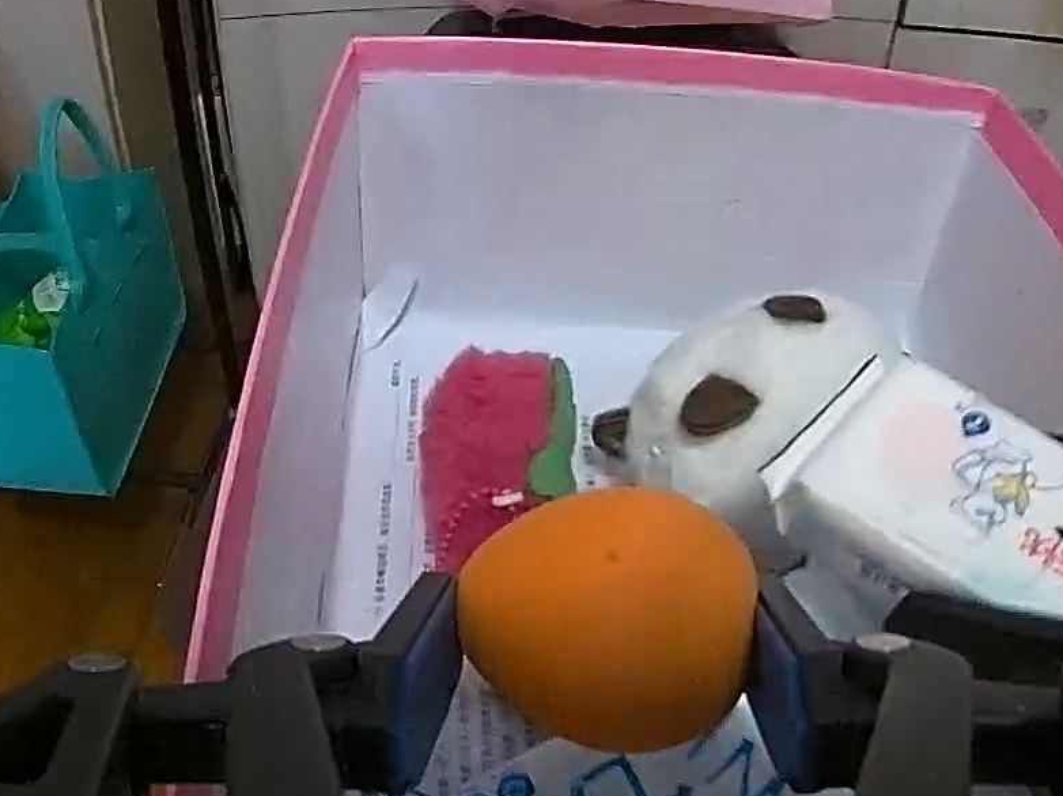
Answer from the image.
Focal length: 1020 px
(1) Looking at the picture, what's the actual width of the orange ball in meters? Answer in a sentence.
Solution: Side to side, the width of the orange ball is about 0.040 meters.
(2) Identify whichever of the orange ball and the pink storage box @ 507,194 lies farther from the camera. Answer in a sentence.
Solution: Of the two, the orange ball and the pink storage box @ 507,194, the farther is the pink storage box.
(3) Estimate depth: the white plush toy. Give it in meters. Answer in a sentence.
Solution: The depth of the white plush toy is 0.253 meters.
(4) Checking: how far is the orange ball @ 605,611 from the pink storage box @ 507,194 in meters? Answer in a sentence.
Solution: The straight-line distance between the orange ball @ 605,611 and the pink storage box @ 507,194 is 0.209 meters.
